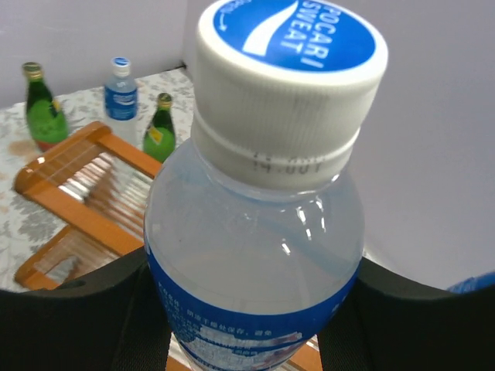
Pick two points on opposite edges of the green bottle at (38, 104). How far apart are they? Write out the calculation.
True span ≈ 5.3 cm
Edges: (25, 111), (53, 98)
Span in the image = √((53 - 25)² + (111 - 98)²) = 31 px
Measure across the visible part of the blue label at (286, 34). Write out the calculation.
True span ≈ 2.6 cm
Edges: (218, 33), (373, 37)
Span in the image = √((373 - 218)² + (37 - 33)²) = 155 px
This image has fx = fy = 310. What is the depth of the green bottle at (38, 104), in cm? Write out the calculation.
Depth = focal length · true span / span in the image = 310 · 5.3 / 31 = 53.0 cm
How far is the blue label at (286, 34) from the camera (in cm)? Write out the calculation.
Depth = focal length · true span / span in the image = 310 · 2.6 / 155 = 5.2 cm
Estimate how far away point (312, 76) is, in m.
0.045
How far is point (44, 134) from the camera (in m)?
0.575
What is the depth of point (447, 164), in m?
0.554
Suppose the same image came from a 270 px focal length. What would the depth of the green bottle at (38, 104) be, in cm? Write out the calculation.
Depth = focal length · true span / span in the image = 270 · 5.3 / 31 = 46.2 cm
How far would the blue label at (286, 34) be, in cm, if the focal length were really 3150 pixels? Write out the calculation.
Depth = focal length · true span / span in the image = 3150 · 2.6 / 155 = 52.8 cm
